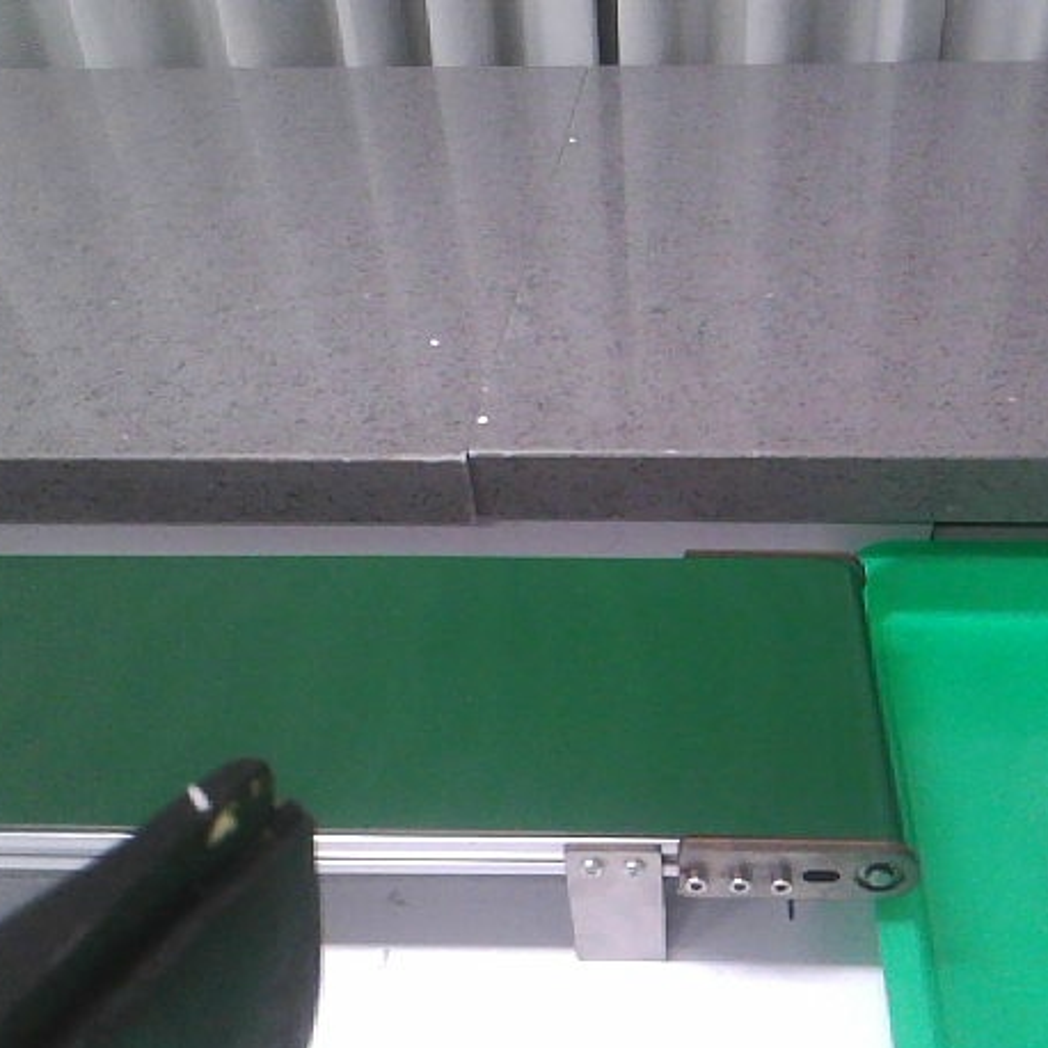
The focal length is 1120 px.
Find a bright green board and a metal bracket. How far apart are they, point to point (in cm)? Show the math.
Bright green board: pixel (415, 692), depth ≈ 43.9 cm
Metal bracket: pixel (618, 898), depth ≈ 39.9 cm
Gap in the image plane ≈ 10.4 cm
Depth gap = 43.9 - 39.9 = 4.0 cm
Straight-line distance = sqrt(gap in the image plane^2 + depth gap^2) = sqrt(10.4^2 + 4.0^2) = 11.1 cm
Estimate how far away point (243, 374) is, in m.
0.59
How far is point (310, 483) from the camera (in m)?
0.53
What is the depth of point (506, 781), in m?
0.40
